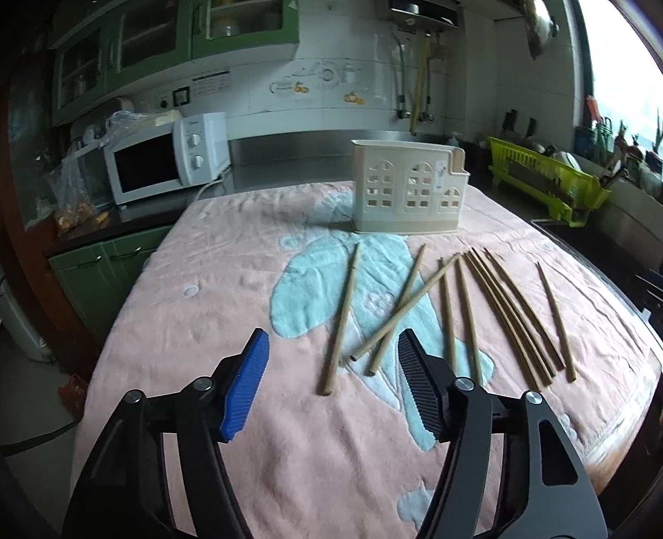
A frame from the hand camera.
Am I right that the towel at (187, 332) is closer to the camera than the surface at (173, 283), or not? Return a boolean.
true
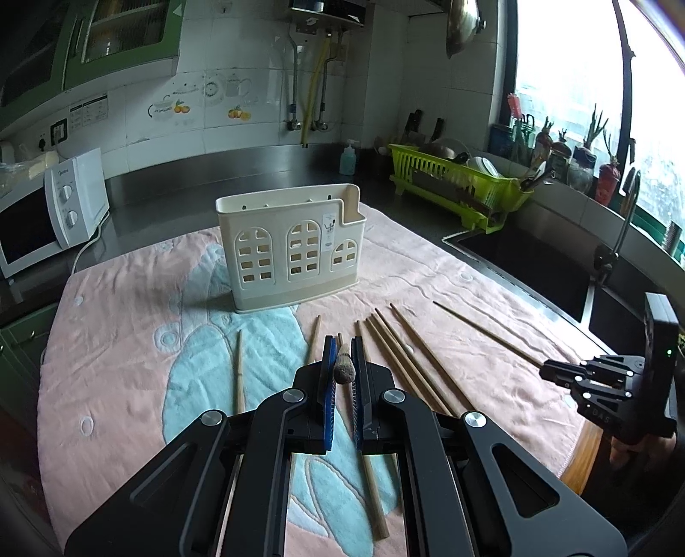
Am I right that the surface at (209, 324) is closer to the camera than the dark sink at (526, 266), or not? Return a boolean.
true
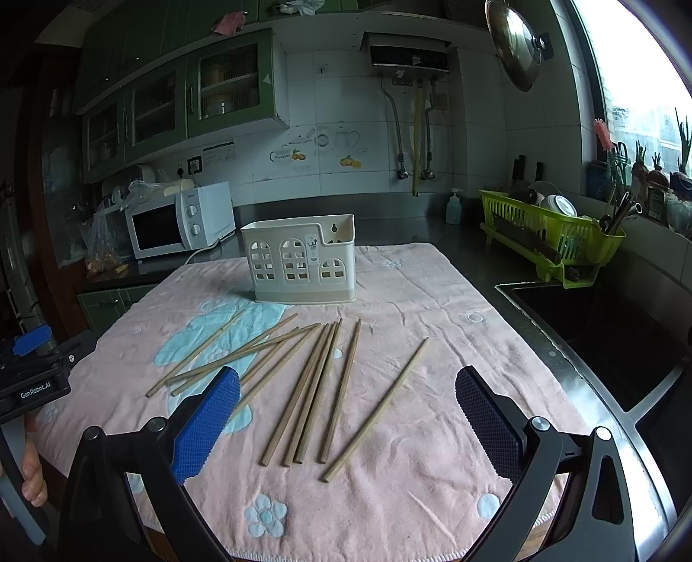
Am I right that the white microwave at (182, 221) is closer to the camera than the soap bottle at (453, 208), or not? Return a boolean.
true
